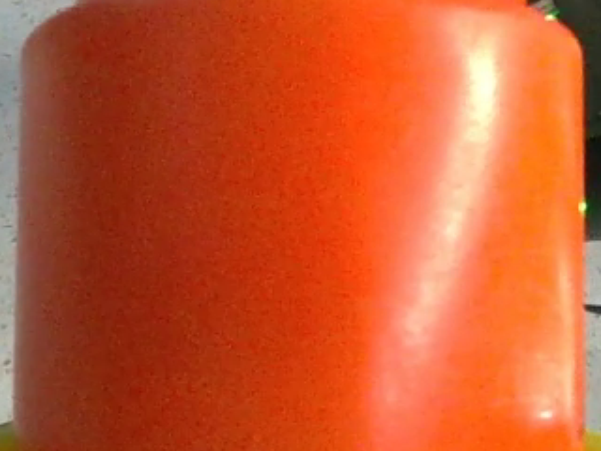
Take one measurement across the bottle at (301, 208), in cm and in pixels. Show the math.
Real size ≈ 4.7 cm
Opposite edges: (19, 208), (581, 208)
Apparent size = 581 - 19 = 562 px
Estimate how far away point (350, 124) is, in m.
0.050
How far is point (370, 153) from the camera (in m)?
0.051
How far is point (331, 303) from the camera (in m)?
0.050
